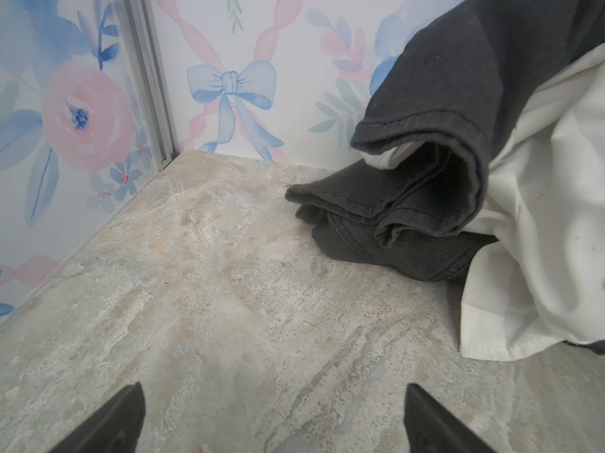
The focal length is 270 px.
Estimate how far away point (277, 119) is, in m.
0.43
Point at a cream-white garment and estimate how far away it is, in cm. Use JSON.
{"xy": [566, 279], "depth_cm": 15.3}
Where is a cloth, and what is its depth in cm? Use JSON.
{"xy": [470, 68], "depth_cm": 16.2}
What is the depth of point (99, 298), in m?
0.24
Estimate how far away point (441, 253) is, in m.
0.23
